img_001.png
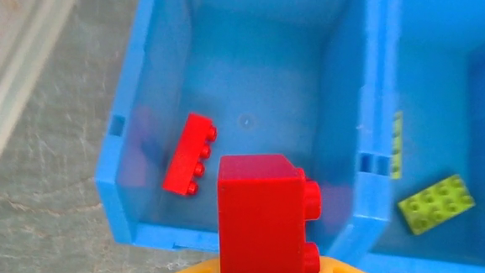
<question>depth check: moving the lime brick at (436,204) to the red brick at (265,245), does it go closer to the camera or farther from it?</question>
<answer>closer</answer>
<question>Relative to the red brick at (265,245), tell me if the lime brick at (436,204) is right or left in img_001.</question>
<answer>right</answer>
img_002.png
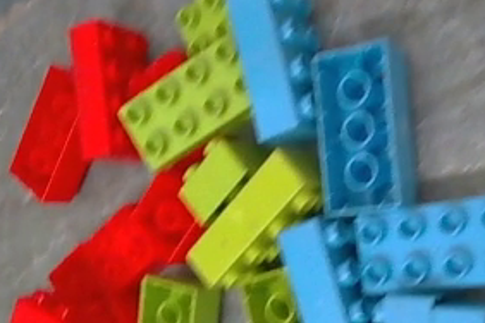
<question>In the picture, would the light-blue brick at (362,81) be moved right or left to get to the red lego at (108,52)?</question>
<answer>left</answer>
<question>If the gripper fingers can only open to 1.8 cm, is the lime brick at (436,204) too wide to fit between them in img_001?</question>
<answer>yes</answer>
